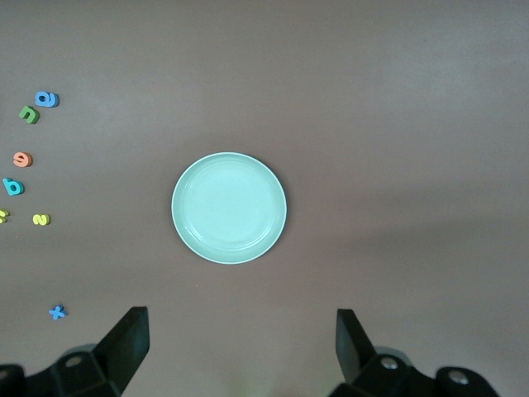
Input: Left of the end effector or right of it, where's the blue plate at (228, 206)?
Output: Left.
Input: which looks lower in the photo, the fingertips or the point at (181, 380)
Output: The point at (181, 380).
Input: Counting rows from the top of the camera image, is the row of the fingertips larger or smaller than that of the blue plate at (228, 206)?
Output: Larger.
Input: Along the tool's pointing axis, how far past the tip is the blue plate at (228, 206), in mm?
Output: About 414 mm.
